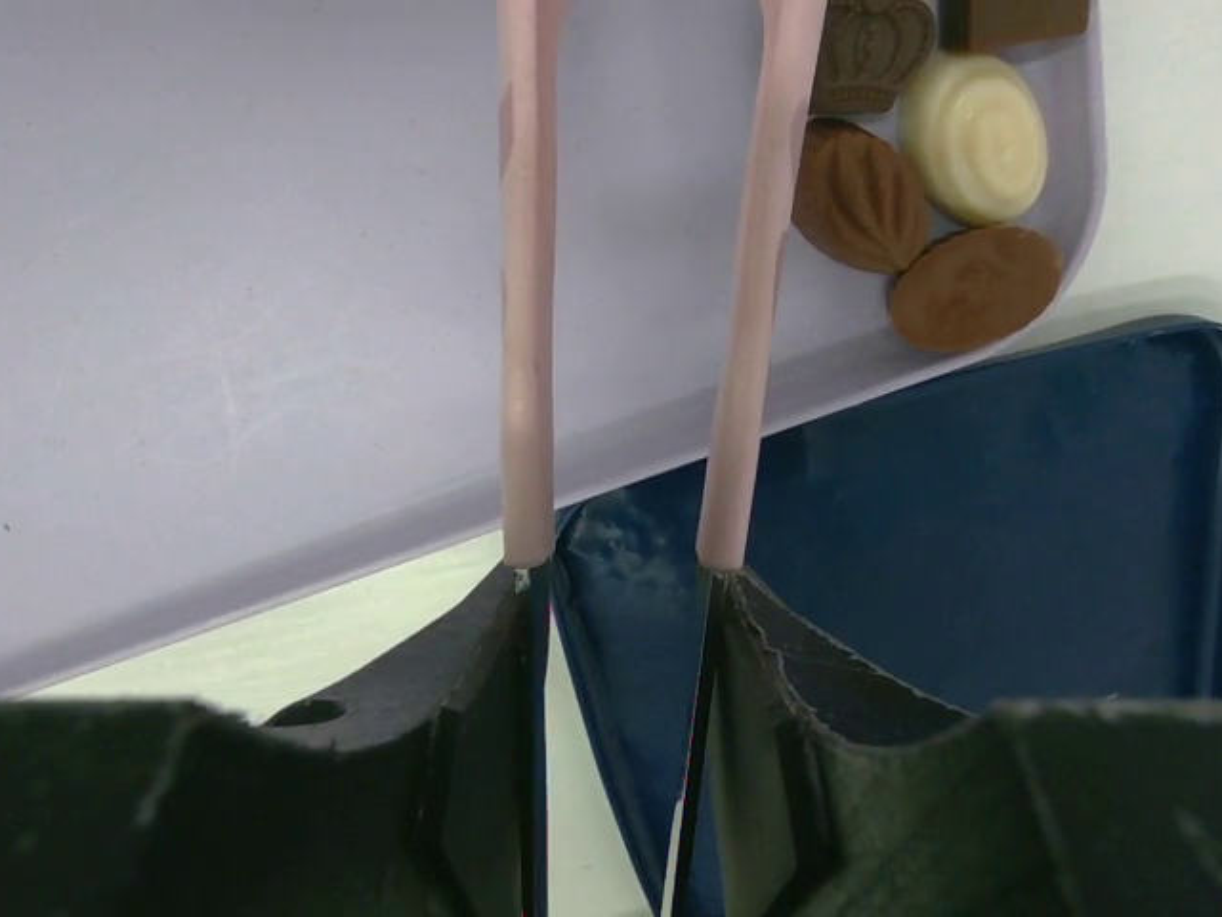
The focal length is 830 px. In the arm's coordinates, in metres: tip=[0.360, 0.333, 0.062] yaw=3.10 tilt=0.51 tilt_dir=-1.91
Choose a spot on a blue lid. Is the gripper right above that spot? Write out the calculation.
Blue lid: pixel (1007, 514)
Spot straight below the gripper: (590, 459)
Gap right in the image ≈ 0.111 m
Gap up in the image ≈ -0.024 m
Image right, in the arm's axes = (cos(yaw), sin(yaw)) = (cos(3.10), sin(3.10)) = (-0.999, 0.042)
Image up, in the arm's axes = (-sin(yaw), cos(yaw)) = (-0.042, -0.999)
Move = gap right × image right + gap up × image up = 0.111 × (-0.999, 0.042) + (-0.024) × (-0.042, -0.999) = (-0.110, 0.029) m
New position = tip + move = (0.360, 0.333) + (-0.110, 0.029) = (0.250, 0.362) m
Distance to move = √((-0.110)² + 0.029²) = 0.114 m
Lined up (within 0.02 m)? 0.114 ≥ 0.02, so no
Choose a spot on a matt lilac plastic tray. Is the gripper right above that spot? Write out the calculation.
Matt lilac plastic tray: pixel (165, 191)
Spot straight below the gripper: (590, 459)
Gap right in the image ≈ -0.082 m
Gap up in the image ≈ 0.060 m
Image right, in the arm's axes = (cos(yaw), sin(yaw)) = (cos(3.10), sin(3.10)) = (-0.999, 0.042)
Image up, in the arm's axes = (-sin(yaw), cos(yaw)) = (-0.042, -0.999)
Move = gap right × image right + gap up × image up = -0.082 × (-0.999, 0.042) + 0.060 × (-0.042, -0.999) = (0.079, -0.063) m
New position = tip + move = (0.360, 0.333) + (0.079, -0.063) = (0.439, 0.270) m
Distance to move = √(0.079² + (-0.063)²) = 0.101 m
Lined up (within 0.02 m)? 0.101 ≥ 0.02, so no
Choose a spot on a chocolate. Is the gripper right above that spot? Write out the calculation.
Chocolate: pixel (980, 285)
Spot straight below the gripper: (590, 459)
Gap right in the image ≈ 0.081 m
Gap up in the image ≈ 0.040 m
Image right, in the arm's axes = (cos(yaw), sin(yaw)) = (cos(3.10), sin(3.10)) = (-0.999, 0.042)
Image up, in the arm's axes = (-sin(yaw), cos(yaw)) = (-0.042, -0.999)
Move = gap right × image right + gap up × image up = 0.081 × (-0.999, 0.042) + 0.040 × (-0.042, -0.999) = (-0.083, -0.037) m
New position = tip + move = (0.360, 0.333) + (-0.083, -0.037) = (0.277, 0.296) m
Distance to move = √((-0.083)² + (-0.037)²) = 0.091 m
Lined up (within 0.02 m)? 0.091 ≥ 0.02, so no
